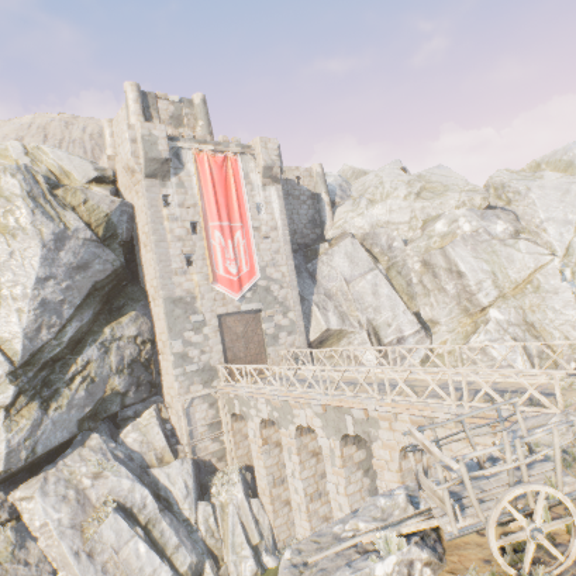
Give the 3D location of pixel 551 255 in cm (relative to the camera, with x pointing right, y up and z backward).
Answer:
(1718, 211, -2870)

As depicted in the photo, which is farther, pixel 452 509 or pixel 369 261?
pixel 369 261

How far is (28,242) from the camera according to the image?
21.2 metres

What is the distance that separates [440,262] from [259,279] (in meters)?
13.3

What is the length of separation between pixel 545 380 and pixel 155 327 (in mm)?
19389

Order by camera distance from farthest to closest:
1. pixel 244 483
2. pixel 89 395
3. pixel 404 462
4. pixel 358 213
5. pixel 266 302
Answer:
pixel 358 213, pixel 266 302, pixel 244 483, pixel 89 395, pixel 404 462

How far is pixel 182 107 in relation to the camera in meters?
32.3

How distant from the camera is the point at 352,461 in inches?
710

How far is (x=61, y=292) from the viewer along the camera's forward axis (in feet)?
70.7

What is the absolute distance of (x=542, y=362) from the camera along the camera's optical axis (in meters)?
26.9

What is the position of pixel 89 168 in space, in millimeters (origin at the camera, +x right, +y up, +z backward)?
(-11430, 6917, -26607)

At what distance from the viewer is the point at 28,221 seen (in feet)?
70.7

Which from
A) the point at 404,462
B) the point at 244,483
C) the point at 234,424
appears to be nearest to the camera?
the point at 404,462

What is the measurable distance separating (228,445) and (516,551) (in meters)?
20.7

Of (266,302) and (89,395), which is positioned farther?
(266,302)

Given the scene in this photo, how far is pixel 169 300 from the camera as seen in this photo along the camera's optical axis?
80.3ft

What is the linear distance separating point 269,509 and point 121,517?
7.06 m

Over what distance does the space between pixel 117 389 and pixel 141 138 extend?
13118 millimetres

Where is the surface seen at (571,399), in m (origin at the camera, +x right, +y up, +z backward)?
(7.87, -3.09, -12.17)

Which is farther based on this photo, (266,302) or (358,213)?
(358,213)

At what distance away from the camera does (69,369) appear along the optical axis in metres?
21.5

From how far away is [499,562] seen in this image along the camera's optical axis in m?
5.50

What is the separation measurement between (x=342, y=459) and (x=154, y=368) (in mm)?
12346
